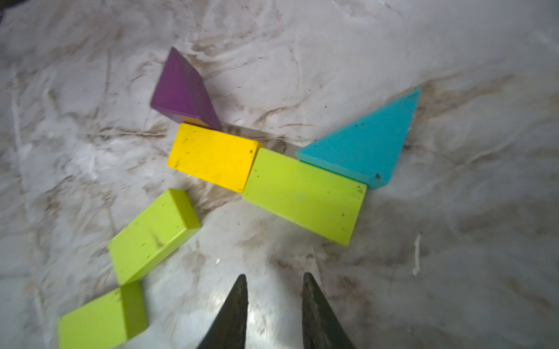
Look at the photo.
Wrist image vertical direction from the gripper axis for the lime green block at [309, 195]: Up
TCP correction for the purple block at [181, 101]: Left 6 cm, up 7 cm
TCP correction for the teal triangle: Right 4 cm, up 6 cm
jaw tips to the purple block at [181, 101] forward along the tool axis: 6 cm
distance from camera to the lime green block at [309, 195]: 10 cm
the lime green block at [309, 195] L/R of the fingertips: Right
